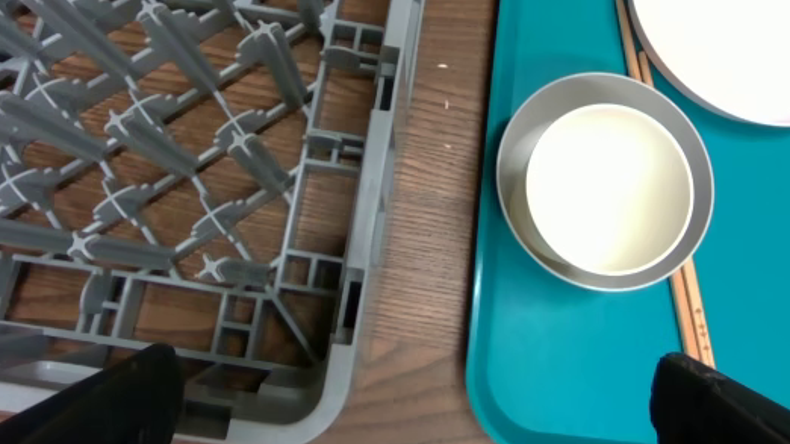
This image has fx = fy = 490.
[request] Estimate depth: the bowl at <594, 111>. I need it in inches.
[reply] 8.8
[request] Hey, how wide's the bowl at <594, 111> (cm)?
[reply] 11.9
